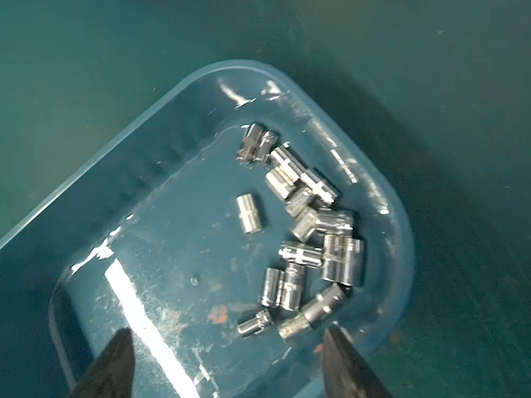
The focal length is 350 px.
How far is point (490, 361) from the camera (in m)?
0.190
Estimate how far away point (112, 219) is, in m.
0.268
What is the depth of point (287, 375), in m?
0.206
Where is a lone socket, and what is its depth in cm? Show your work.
Position in the image: (250, 214)
Opposite edges: (244, 194), (253, 232)
Size in pixels = √((253 − 244)² + (232 − 194)²) = 39 px
Physical size ≈ 2.5 cm
Depth = focal length × physical size ÷ size in pixels = 350 × 2.5 ÷ 39 = 22.4 cm
